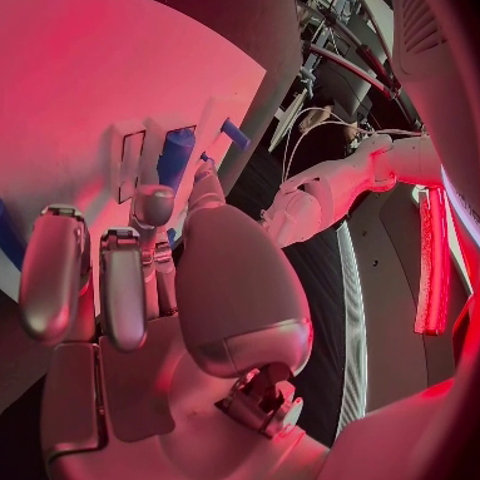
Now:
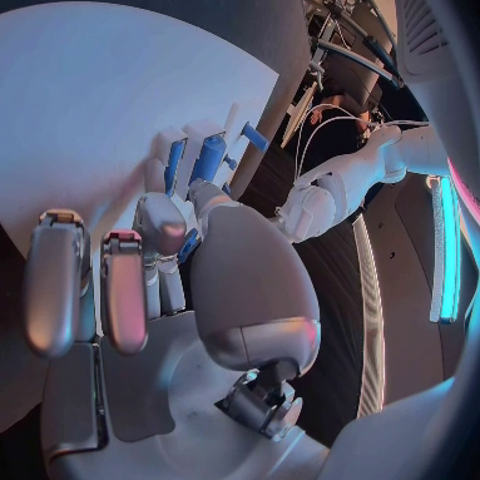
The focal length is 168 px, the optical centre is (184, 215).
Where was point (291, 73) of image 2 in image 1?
[280, 73]
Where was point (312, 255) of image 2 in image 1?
[296, 259]
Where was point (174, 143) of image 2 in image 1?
[128, 136]
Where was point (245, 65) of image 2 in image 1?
[224, 54]
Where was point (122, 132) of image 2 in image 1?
[63, 122]
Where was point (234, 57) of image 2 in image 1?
[211, 42]
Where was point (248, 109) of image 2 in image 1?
[229, 105]
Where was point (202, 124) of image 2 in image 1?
[168, 116]
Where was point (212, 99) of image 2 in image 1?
[182, 88]
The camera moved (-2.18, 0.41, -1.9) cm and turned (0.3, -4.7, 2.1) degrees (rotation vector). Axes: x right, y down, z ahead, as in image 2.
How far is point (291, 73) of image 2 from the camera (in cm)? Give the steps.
Match in image 1: (280, 73)
Lens distortion: too large to triangulate
Depth: about 32.3 cm
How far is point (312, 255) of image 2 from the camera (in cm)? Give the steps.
Match in image 1: (296, 259)
Lens distortion: too large to triangulate
Depth: about 124.9 cm
